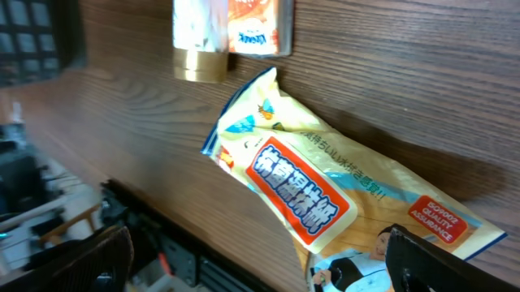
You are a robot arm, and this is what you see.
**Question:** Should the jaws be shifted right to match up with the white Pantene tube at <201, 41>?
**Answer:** no

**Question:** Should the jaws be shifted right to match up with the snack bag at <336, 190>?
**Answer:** yes

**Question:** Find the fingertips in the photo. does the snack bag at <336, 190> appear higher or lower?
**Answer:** higher

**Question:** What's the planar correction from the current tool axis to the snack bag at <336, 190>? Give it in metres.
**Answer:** right 0.056, down 0.036

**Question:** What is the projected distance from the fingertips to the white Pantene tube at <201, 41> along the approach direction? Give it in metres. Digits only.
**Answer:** 0.151

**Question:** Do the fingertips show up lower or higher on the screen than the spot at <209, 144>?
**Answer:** lower

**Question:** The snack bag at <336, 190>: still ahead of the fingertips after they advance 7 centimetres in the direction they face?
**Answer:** yes

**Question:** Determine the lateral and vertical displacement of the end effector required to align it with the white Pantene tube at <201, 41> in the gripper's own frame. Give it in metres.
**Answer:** left 0.046, up 0.059

